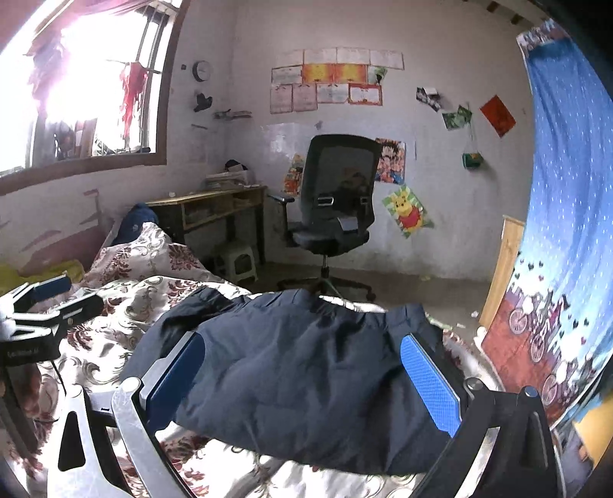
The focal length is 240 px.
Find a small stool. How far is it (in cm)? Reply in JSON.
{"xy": [235, 261], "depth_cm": 169.9}
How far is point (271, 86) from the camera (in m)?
1.604
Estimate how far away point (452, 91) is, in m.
1.269
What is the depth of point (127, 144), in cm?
93.7
